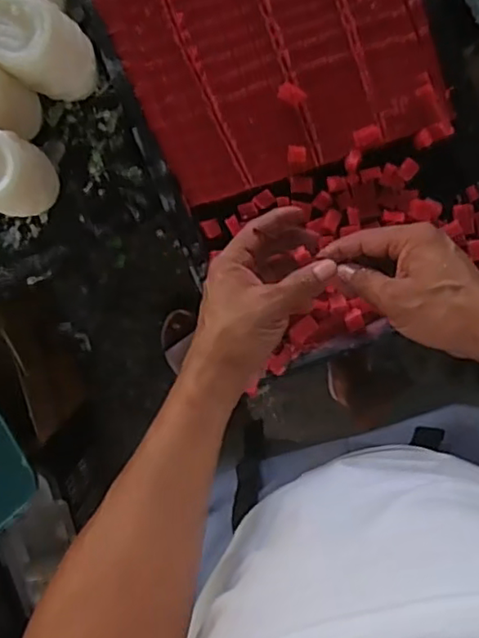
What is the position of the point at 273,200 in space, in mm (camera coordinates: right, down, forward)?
(32, -113, 572)

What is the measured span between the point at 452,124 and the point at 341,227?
137 mm

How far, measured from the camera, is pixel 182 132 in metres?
0.564

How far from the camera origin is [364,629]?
10.13 inches

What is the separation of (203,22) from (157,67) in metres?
0.058

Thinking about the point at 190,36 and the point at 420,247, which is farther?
the point at 190,36

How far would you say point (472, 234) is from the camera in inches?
22.54

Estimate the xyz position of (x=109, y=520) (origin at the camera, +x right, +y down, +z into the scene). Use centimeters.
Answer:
(-8.1, 12.4, 37.6)

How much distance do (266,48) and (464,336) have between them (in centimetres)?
31.9

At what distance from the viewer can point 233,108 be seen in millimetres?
557

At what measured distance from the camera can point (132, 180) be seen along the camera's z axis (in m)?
0.583

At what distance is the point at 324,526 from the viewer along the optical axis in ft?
1.140

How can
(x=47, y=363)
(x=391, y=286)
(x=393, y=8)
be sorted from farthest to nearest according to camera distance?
(x=47, y=363), (x=393, y=8), (x=391, y=286)

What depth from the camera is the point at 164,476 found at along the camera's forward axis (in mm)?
398

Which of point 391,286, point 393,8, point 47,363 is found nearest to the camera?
point 391,286

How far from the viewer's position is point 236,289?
446 millimetres

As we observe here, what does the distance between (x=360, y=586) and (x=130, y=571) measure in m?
0.145

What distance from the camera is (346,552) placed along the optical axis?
0.311 m

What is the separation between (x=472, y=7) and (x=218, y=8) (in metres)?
0.226

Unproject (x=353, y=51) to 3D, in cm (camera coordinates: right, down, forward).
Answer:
(10.4, -24.4, 54.3)

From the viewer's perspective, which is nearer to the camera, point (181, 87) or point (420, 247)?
point (420, 247)

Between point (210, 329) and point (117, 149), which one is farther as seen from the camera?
point (117, 149)

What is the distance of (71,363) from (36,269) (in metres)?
0.756
